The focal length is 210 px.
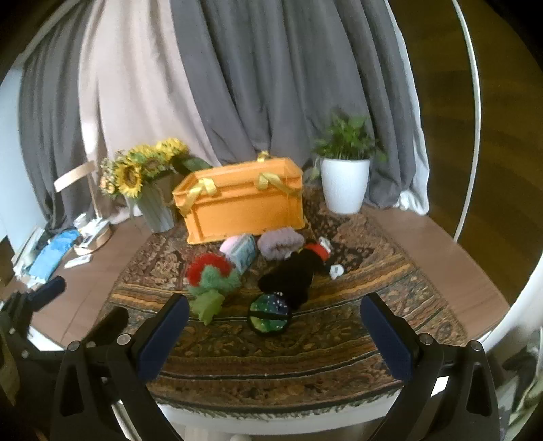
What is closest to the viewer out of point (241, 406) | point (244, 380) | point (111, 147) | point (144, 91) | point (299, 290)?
point (241, 406)

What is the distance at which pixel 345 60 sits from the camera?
1.337 feet

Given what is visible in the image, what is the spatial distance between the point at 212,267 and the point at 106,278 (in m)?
0.36

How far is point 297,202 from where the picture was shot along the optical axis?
0.48 meters

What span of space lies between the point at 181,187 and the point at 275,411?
0.47 metres

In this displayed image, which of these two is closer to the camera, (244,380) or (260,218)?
(244,380)

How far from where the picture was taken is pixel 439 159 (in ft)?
1.38

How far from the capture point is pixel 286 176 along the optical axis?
0.42 meters

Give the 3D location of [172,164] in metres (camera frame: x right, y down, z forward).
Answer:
(-0.308, -0.204, 0.549)

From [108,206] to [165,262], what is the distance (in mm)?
540

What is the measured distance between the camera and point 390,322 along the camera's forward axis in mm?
76

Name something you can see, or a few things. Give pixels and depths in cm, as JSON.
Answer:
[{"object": "patterned rug", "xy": [305, 353], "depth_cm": 24.5}, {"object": "black plush", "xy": [292, 275], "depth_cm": 32.4}, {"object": "white potted plant", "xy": [344, 185], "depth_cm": 51.4}, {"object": "orange crate", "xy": [243, 212], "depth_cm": 46.8}, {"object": "small pale box", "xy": [246, 253], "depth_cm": 39.6}, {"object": "round green ball", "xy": [270, 315], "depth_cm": 24.8}]

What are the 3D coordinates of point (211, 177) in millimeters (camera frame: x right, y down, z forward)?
(-187, -160, 574)

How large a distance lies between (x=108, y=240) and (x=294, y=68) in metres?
0.84

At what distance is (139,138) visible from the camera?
55.0 centimetres

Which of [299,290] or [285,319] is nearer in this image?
[285,319]

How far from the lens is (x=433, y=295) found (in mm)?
283

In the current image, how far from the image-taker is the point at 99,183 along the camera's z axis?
0.62 meters
